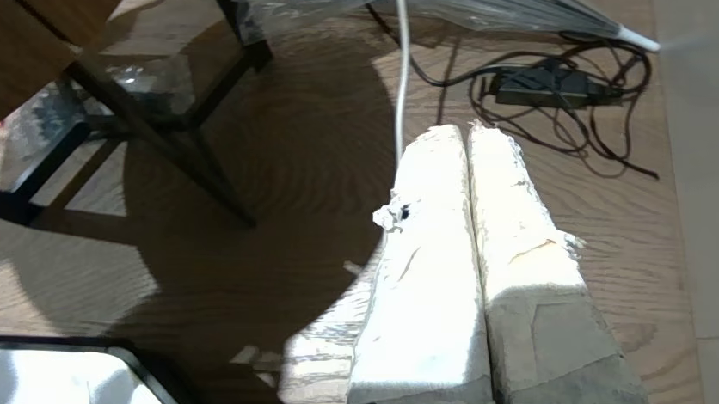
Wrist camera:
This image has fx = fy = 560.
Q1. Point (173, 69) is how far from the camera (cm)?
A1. 75 cm.

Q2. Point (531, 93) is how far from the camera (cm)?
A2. 69 cm.

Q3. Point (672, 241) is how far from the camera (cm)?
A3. 62 cm.

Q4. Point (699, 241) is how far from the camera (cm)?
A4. 58 cm.

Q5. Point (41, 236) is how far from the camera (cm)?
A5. 71 cm.

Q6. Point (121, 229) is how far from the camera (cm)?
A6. 71 cm.

